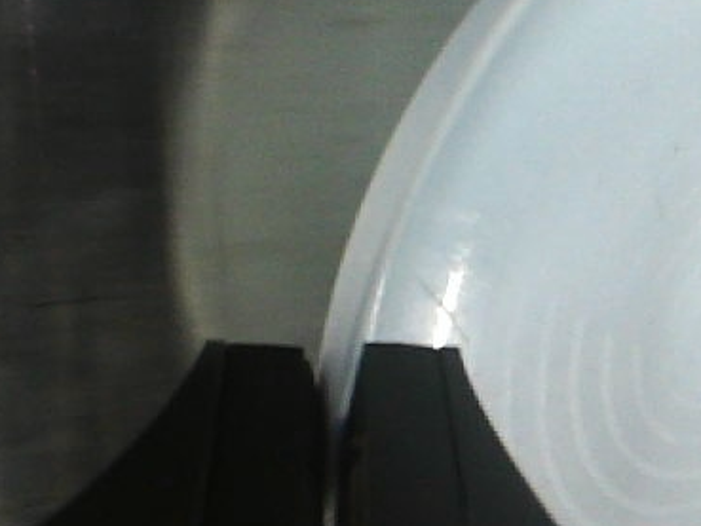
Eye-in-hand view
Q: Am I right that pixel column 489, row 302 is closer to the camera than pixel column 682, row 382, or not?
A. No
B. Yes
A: B
